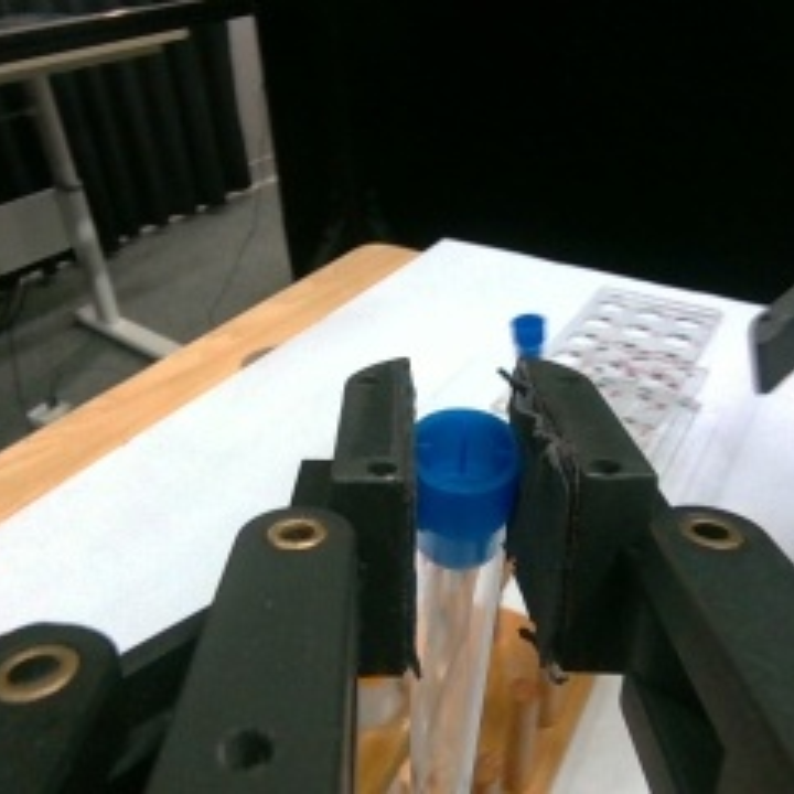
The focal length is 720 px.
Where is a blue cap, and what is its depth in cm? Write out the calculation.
Pixel: (468, 454)
Edge pixels: (466, 411), (466, 567)
Size in the image = 567 - 411 = 156 px
Physical size ≈ 2.0 cm
Distance from the camera = focal length × physical size / size in the image = 720 × 2.0 / 156 = 9.2 cm
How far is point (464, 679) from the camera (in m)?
0.109
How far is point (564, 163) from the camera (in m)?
1.161
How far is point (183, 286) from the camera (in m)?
2.157
